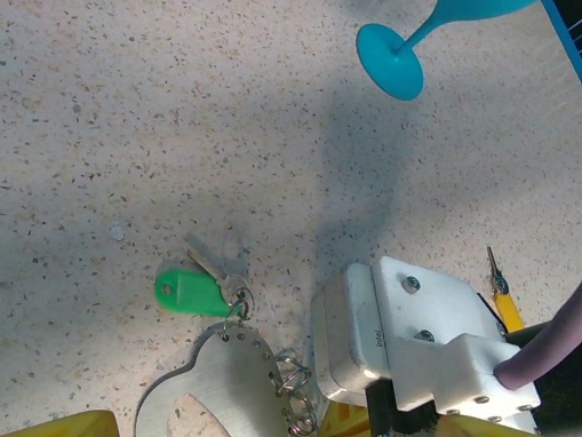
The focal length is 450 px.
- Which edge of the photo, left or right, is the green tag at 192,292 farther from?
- right
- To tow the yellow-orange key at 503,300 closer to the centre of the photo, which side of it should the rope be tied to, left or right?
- left
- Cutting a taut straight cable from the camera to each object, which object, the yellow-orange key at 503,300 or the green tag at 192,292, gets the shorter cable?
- the green tag
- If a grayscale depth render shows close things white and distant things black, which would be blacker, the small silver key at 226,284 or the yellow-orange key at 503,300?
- the yellow-orange key
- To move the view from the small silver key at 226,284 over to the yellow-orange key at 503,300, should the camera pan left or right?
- right
